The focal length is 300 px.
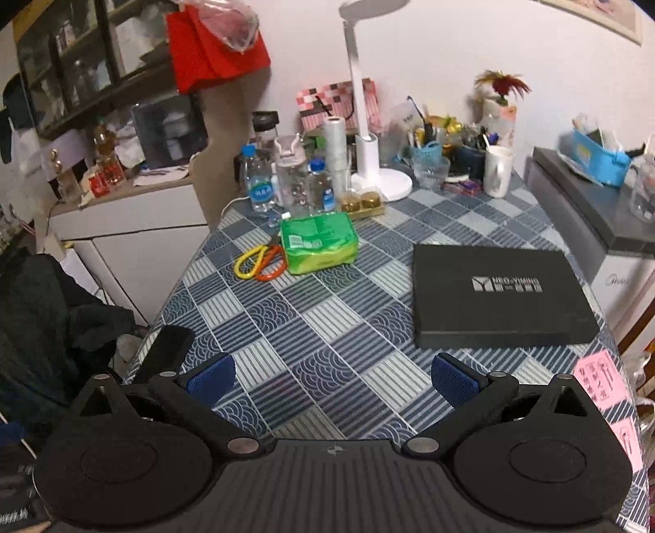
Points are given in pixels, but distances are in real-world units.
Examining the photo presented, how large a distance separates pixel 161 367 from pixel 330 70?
0.96 m

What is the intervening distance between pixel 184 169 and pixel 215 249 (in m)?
0.33

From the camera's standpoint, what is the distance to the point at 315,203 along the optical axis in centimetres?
65.8

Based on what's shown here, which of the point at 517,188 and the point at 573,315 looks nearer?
the point at 573,315

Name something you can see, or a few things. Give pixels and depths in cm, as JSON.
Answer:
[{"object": "white desk lamp", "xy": [368, 163], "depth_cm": 75.4}, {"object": "white mug", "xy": [497, 170], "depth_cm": 65.2}, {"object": "grey cabinet", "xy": [593, 204], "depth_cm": 56.0}, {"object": "phone", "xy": [163, 352], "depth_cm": 45.6}]

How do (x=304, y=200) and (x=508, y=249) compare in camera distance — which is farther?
(x=304, y=200)

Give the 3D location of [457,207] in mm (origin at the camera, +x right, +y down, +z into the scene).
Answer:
(300, -183, 693)

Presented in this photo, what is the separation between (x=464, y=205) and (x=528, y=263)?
10.67 inches

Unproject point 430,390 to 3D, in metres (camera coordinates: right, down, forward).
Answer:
(0.129, 0.147, 0.384)

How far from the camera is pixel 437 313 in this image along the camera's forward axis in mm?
428

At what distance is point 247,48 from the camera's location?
1.864ft

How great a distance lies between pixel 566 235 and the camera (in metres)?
0.69

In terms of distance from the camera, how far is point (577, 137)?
0.68 m

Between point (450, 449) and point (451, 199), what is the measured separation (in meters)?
0.76

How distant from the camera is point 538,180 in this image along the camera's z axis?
33.41 inches

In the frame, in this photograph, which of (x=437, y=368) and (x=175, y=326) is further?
(x=175, y=326)

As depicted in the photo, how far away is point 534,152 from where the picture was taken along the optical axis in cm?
84.6

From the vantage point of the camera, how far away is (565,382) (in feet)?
0.23
